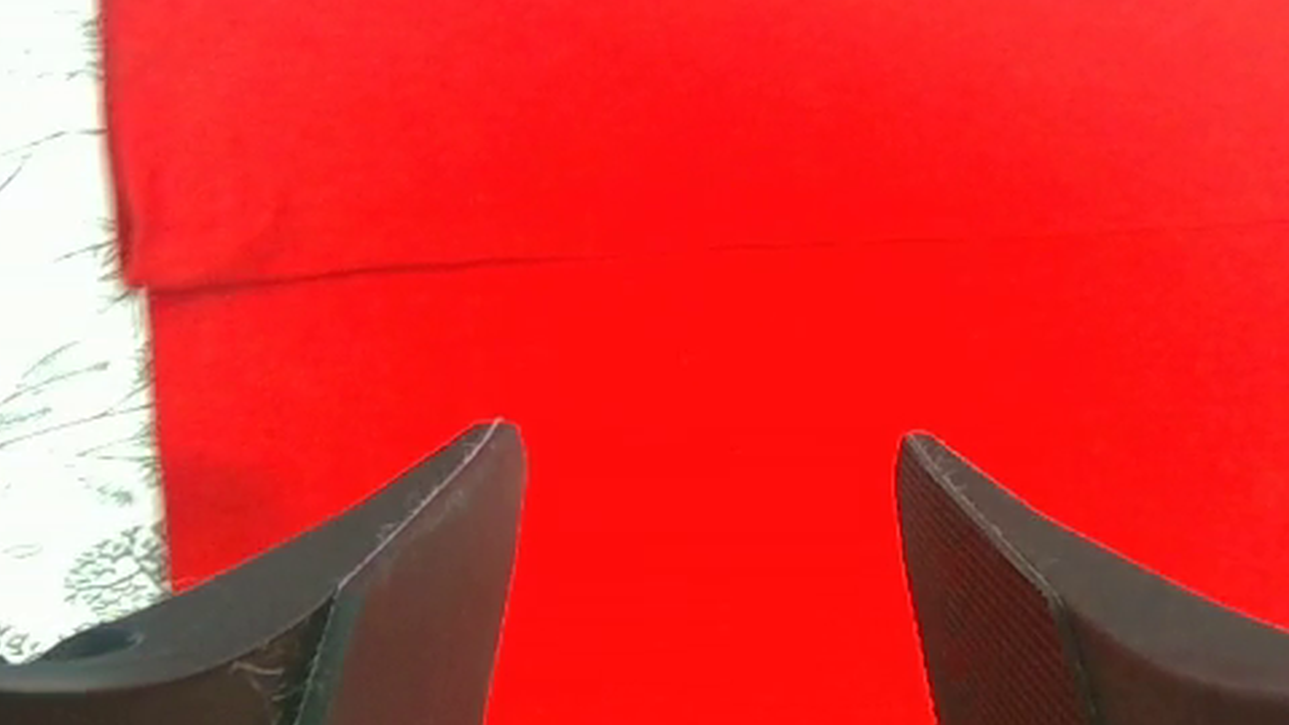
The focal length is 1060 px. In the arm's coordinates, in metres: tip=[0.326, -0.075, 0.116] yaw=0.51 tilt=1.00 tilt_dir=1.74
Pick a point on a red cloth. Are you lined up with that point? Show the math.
Red cloth: pixel (721, 154)
Where the gripper would land if it went straight down: (502, 418)
Offset right in the image ≈ 0.053 m
Offset up in the image ≈ 0.064 m
Image right, in the arm's axes = (cos(yaw), sin(yaw)) = (cos(0.51), sin(0.51)) = (0.873, 0.488)
Image up, in the arm's axes = (-sin(yaw), cos(yaw)) = (-0.488, 0.873)
Move = offset right × image right + offset up × image up = 0.053 × (0.873, 0.488) + 0.064 × (-0.488, 0.873) = (0.015, 0.082) m
Target = tip + move = (0.326, -0.075) + (0.015, 0.082) = (0.341, 0.007) m
Distance to move = √(0.015² + 0.082²) = 0.083 m
Lined up (within 0.02 m)? 0.083 ≥ 0.02, so no
